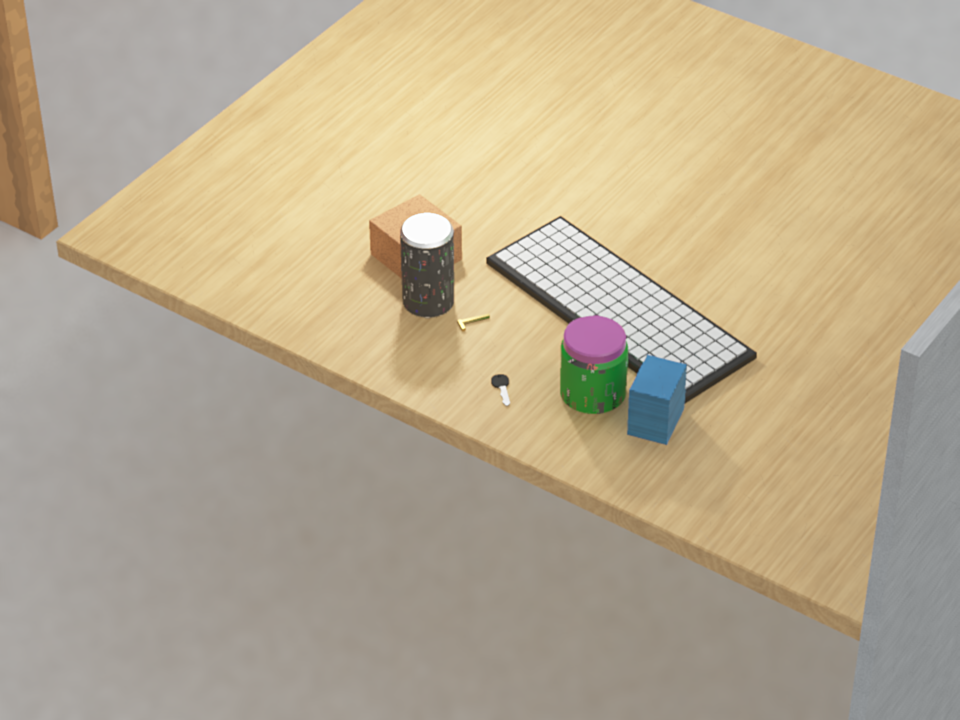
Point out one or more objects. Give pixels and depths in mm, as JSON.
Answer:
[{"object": "can", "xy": [427, 265], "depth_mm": 3092}, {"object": "jar", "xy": [593, 365], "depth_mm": 2968}]

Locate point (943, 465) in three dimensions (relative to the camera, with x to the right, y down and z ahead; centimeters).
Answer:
(49.9, 11.4, 270.7)

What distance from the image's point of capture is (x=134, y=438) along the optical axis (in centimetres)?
415.8

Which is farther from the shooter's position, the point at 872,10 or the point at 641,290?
the point at 872,10

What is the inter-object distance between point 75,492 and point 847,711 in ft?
4.214

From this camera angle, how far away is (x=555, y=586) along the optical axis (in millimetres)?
3906

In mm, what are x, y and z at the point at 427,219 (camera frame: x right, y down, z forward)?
(-65, -174, 3108)

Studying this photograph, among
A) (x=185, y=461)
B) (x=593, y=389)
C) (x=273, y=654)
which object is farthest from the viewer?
(x=185, y=461)

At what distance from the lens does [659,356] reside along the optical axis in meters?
3.074

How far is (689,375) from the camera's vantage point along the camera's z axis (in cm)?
304.8

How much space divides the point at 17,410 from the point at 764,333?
1.567 m

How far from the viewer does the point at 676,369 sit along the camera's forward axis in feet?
9.749

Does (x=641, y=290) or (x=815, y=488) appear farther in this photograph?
(x=641, y=290)

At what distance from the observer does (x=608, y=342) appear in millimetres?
2973

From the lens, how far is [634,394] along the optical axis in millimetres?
2948

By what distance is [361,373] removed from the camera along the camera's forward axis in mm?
3080

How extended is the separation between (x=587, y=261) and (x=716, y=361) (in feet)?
0.800

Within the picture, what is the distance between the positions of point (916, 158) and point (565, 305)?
57.7cm
